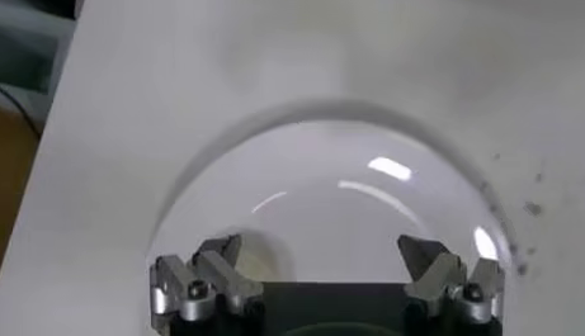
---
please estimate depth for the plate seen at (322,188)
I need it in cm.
36.0 cm
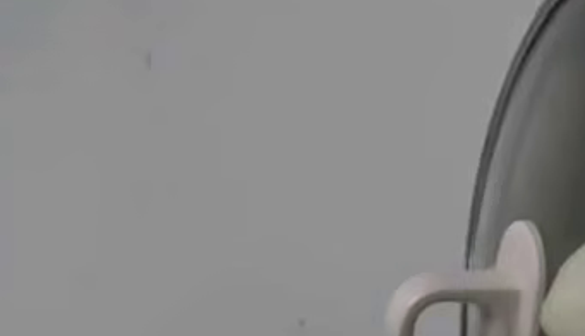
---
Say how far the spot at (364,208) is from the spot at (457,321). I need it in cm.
13.7 cm
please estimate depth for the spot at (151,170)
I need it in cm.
50.5 cm
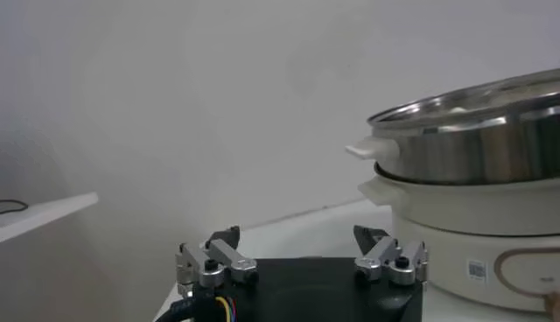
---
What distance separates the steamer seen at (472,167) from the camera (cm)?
27.5 cm
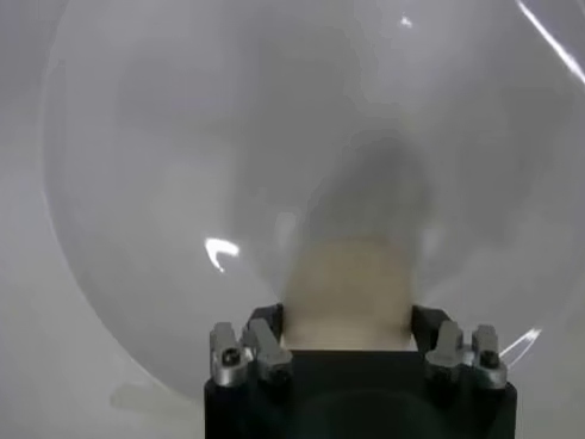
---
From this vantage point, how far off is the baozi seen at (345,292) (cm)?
22.1 cm
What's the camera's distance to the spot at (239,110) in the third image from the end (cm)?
49.8 cm
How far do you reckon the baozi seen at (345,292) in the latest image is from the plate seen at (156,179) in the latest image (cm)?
12.9 cm
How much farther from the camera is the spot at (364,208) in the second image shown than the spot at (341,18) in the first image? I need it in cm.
11.9 cm
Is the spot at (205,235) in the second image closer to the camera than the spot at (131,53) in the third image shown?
Yes
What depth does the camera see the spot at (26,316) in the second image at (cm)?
51.9 cm
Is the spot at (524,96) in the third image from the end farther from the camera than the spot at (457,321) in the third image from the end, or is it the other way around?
The spot at (457,321) in the third image from the end
